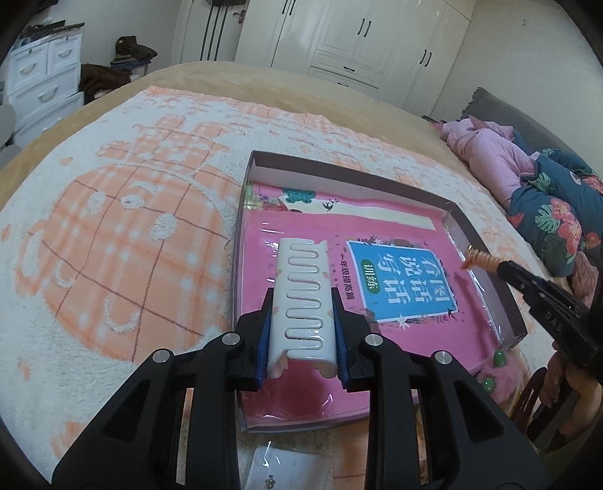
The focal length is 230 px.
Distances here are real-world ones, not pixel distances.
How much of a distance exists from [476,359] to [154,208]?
1.122 feet

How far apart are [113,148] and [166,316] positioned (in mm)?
250

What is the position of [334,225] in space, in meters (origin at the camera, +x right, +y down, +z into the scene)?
(0.033, -0.015, 0.231)

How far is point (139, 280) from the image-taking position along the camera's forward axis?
13.3 centimetres

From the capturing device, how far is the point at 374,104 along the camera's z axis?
1079 millimetres

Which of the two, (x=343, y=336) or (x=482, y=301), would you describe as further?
(x=482, y=301)

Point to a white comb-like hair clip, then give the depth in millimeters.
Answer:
[302,298], 100 millimeters

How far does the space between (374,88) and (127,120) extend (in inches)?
103.47

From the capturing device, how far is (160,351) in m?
0.062

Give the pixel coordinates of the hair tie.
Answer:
(481,259)

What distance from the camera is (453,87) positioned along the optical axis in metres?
1.824

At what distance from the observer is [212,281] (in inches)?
6.09

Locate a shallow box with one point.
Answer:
(501,302)

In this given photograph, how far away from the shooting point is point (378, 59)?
1854mm

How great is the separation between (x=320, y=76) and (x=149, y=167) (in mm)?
2492

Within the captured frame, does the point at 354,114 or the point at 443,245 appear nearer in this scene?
the point at 443,245

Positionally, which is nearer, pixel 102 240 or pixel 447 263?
pixel 102 240

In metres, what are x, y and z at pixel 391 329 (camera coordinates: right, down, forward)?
(0.072, 0.071, 0.165)

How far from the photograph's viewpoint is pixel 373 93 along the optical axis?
2159mm

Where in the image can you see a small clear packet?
(290,471)

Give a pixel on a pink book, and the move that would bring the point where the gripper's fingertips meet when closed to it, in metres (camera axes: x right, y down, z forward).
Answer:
[407, 287], offset (0.100, 0.009, 0.068)

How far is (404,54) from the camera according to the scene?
5.797 ft
